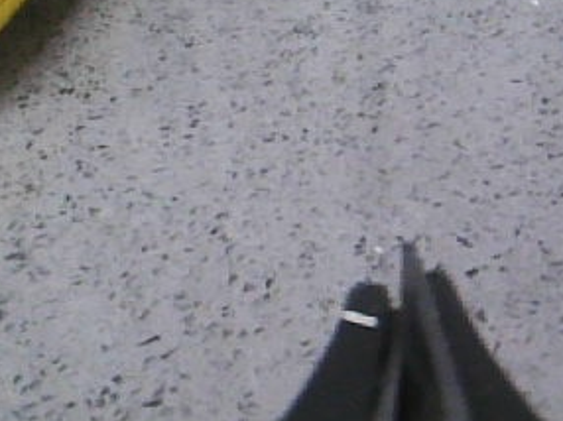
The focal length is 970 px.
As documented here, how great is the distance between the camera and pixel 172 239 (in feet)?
0.679

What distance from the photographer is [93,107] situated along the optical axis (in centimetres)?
24.7

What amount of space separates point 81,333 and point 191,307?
2.0cm

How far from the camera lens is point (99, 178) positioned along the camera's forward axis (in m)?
0.225

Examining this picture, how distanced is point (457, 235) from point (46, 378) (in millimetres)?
82

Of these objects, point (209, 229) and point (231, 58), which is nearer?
point (209, 229)

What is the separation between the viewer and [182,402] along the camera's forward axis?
0.176 meters

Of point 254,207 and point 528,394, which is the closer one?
point 528,394

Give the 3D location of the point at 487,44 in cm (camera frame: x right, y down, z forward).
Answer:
(5.5, -4.4, 25.2)

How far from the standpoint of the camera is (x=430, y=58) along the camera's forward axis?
24.9cm

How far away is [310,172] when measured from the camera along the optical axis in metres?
0.219

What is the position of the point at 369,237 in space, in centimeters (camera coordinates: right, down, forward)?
(1.8, 0.6, 20.1)

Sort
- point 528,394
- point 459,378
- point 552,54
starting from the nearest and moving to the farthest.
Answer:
point 459,378
point 528,394
point 552,54

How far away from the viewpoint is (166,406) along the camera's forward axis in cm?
17.5

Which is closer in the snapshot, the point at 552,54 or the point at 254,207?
the point at 254,207

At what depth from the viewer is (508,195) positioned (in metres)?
0.206

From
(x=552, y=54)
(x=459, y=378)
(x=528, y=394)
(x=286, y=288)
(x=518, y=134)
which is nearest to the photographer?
(x=459, y=378)

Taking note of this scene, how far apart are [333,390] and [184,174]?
5.42 inches

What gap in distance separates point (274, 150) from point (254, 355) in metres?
0.059

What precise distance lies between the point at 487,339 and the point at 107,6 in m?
0.161

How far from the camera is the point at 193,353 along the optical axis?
18.4cm

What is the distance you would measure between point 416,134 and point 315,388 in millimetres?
141

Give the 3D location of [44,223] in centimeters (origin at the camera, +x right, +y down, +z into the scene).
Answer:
(-5.0, 0.2, 21.5)
